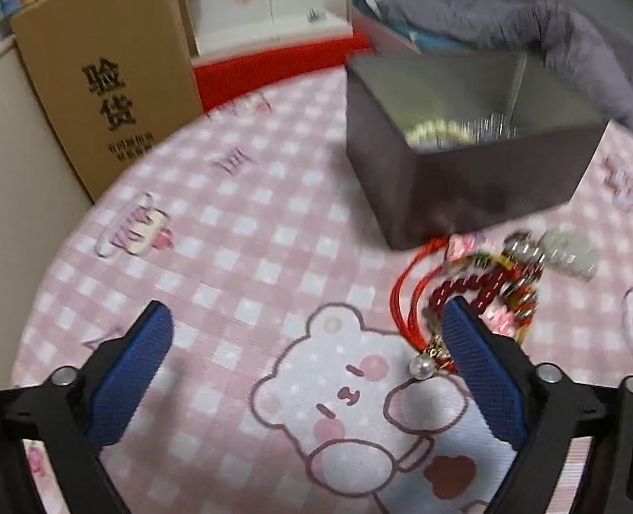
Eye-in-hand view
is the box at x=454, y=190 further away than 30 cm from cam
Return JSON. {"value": false}
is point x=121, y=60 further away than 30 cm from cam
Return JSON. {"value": true}
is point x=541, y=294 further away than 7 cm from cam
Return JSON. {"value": true}
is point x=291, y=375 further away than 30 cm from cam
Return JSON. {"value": false}
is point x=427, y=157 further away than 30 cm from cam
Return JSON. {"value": false}
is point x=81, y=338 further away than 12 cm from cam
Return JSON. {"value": true}
